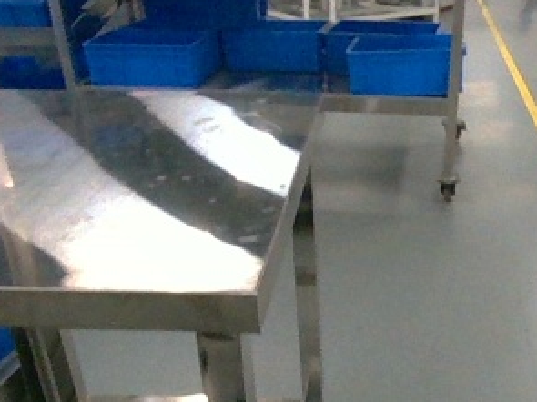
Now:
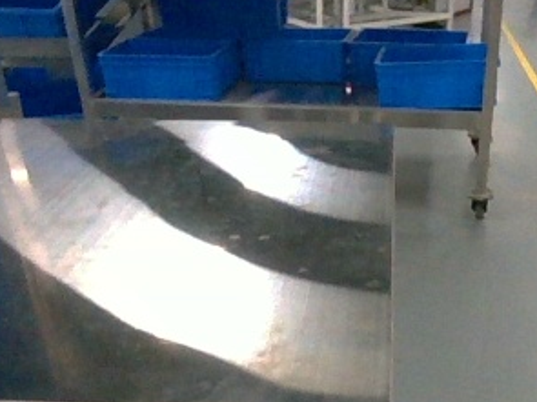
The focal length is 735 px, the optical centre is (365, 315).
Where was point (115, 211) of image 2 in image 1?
[64, 160]
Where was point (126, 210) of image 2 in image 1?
[73, 158]
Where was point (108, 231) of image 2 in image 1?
[55, 174]
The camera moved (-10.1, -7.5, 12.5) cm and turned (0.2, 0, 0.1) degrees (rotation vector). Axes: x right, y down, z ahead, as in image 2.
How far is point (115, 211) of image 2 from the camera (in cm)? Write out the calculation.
Match in image 1: (64, 160)
Lens distortion: small
With the camera's turn undone = (64, 160) rotated by (-0.2, 0, -0.1) degrees = (64, 163)
Shift in x = 64 − 115 = -51 px
Pixels from centre = 64 − 365 = -301 px
Depth = (focal length × move right − pixels from centre × move ahead) / shift = (735 × (-10.1) − (-301) × 12.5) / (-51) = (-7423.5 − (-3762.5)) / (-51) = -3661 / (-51) = 71.8 cm
